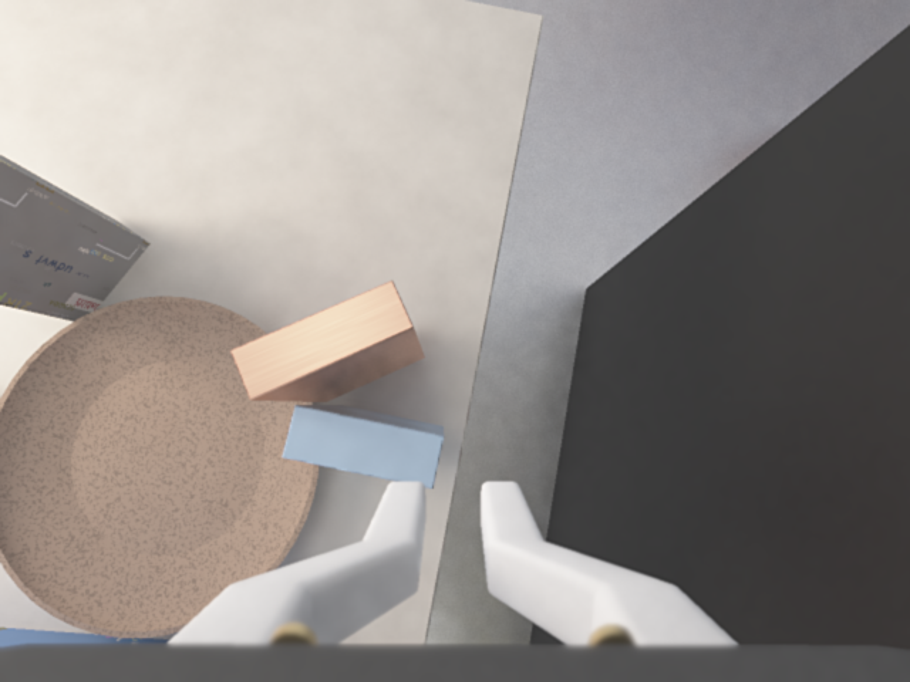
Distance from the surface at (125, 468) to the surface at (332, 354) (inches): 10.7
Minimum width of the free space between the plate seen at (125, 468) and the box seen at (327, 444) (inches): 0.3
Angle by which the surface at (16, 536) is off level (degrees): 32
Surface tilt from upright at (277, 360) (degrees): 90
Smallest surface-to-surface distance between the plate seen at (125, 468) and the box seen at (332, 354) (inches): 0.2
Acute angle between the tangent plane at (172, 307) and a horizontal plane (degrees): 38
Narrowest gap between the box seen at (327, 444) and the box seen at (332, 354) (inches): 0.3
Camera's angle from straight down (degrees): 8
